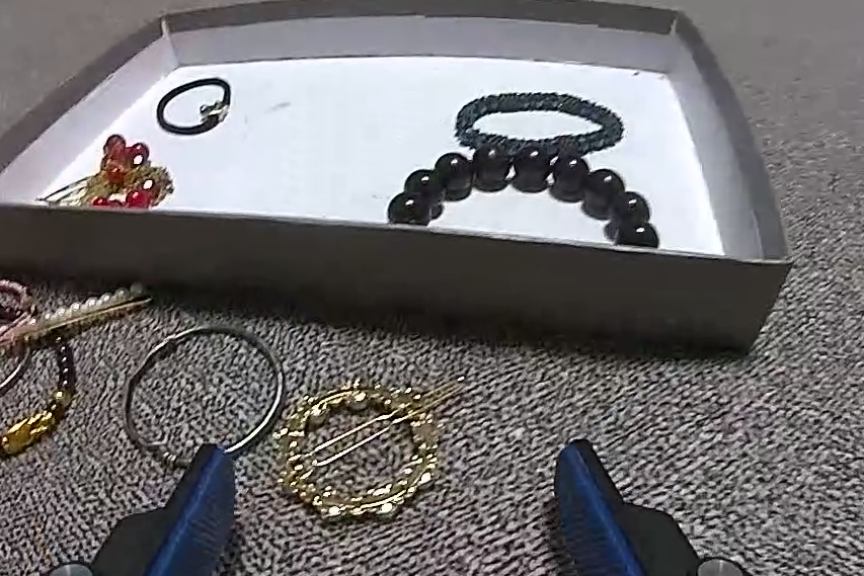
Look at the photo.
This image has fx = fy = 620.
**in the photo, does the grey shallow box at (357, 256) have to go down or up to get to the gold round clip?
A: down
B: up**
A

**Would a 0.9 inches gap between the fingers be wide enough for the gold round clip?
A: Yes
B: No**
B

